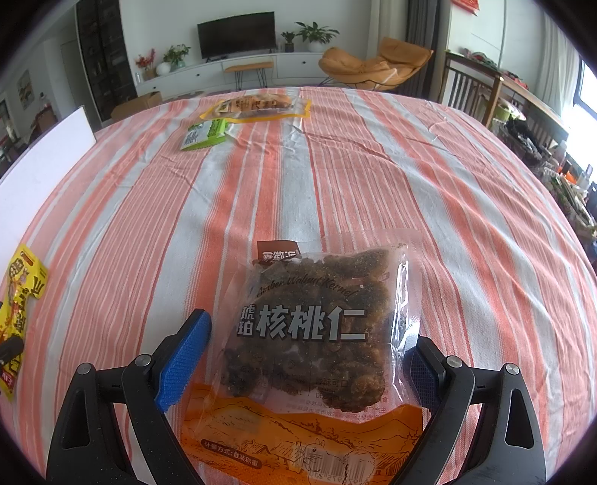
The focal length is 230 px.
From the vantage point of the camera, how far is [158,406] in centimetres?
4.4

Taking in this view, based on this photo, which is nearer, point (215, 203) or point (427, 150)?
point (215, 203)

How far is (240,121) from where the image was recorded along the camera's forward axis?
0.267m

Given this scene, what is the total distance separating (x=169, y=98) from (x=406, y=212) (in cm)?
303.8

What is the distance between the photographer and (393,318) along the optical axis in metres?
0.082

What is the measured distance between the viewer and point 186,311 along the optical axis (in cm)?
11.7

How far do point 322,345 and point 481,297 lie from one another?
117mm

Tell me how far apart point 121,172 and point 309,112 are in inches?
10.20

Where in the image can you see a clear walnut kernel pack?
[320, 323]

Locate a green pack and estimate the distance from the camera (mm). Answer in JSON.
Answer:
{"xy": [203, 134], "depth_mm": 231}

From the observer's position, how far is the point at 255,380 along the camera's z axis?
7.4cm

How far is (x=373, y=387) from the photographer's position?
6.6 cm

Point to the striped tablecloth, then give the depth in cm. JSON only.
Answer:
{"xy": [336, 179], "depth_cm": 18.7}

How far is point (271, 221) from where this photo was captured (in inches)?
6.21

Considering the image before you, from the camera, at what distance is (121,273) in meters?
0.132

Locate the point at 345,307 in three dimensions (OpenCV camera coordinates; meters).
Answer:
(0.018, 0.024, 0.084)

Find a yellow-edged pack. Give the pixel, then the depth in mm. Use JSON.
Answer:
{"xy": [260, 106], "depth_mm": 268}

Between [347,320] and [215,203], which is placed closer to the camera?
[347,320]

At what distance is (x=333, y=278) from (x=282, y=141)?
0.598 feet

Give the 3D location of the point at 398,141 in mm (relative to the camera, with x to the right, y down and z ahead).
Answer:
(116, -118, 237)

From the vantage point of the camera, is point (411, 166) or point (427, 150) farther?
point (427, 150)
